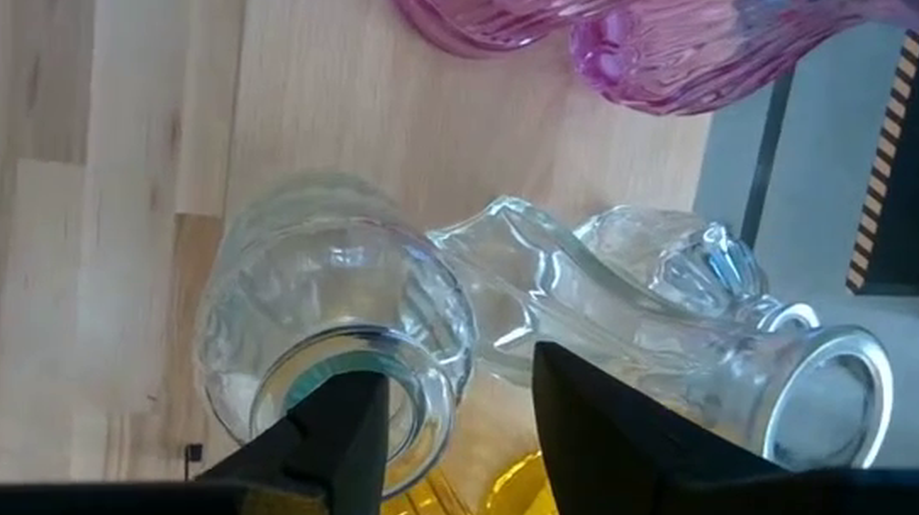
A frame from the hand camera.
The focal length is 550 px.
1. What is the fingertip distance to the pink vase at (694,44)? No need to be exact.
12 cm
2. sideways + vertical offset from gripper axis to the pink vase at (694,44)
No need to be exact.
right 7 cm; up 6 cm
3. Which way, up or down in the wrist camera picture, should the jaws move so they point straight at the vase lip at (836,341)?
up
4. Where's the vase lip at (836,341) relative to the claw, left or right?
right
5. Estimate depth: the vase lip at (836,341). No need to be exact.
9 cm
